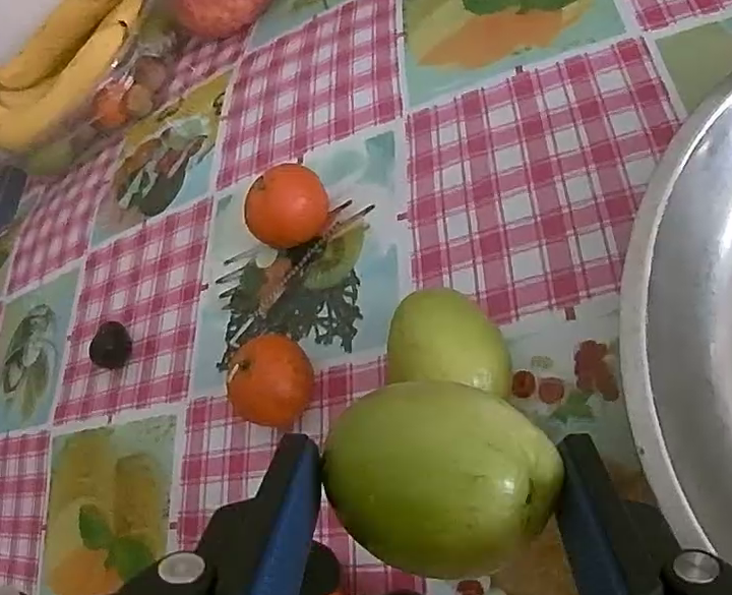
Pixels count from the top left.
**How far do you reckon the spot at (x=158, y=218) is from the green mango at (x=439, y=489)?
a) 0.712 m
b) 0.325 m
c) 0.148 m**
b) 0.325 m

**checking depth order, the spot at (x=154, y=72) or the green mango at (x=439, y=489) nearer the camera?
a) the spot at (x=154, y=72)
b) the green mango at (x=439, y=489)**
b) the green mango at (x=439, y=489)

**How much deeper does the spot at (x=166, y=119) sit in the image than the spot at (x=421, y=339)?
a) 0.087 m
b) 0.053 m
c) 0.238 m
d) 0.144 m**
c) 0.238 m

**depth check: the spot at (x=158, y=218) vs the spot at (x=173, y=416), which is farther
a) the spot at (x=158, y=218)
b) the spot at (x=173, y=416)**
a) the spot at (x=158, y=218)

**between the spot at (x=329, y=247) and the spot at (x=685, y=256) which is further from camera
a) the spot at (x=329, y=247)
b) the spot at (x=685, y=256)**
a) the spot at (x=329, y=247)

